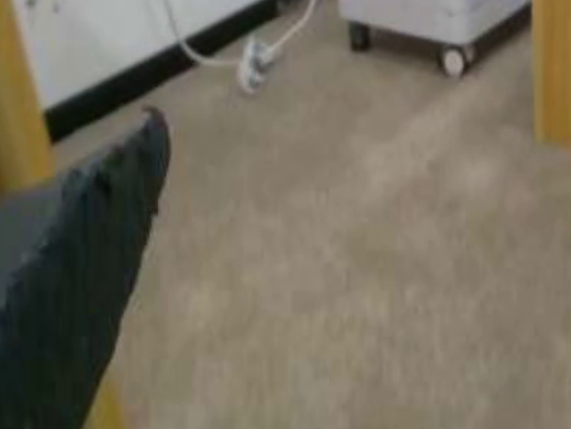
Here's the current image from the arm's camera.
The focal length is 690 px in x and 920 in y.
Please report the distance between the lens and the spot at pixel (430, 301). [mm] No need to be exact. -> 824
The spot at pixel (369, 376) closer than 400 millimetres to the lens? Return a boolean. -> false
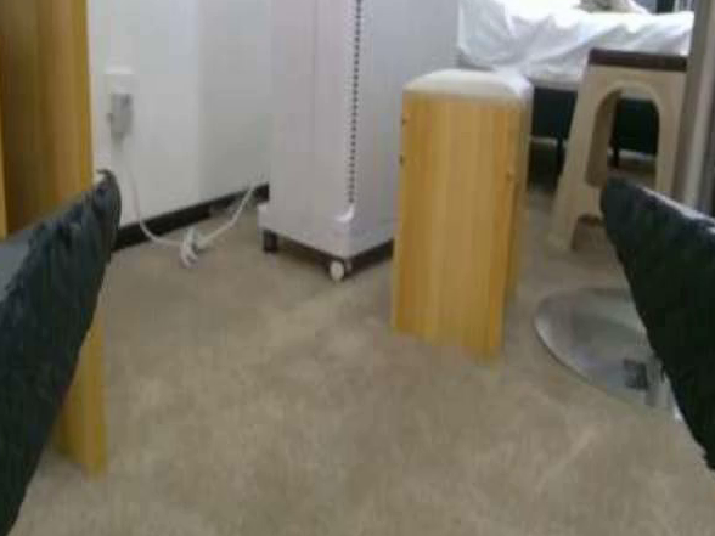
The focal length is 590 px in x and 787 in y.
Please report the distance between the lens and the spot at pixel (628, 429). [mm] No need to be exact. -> 1104
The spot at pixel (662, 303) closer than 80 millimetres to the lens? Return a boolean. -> false
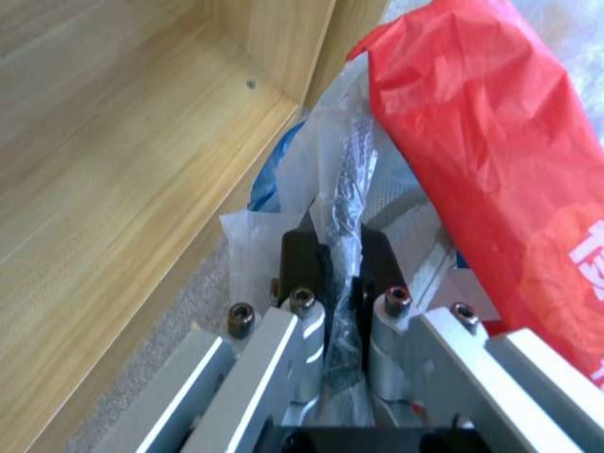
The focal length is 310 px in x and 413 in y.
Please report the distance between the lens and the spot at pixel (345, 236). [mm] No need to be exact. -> 111
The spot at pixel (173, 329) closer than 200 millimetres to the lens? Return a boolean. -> false
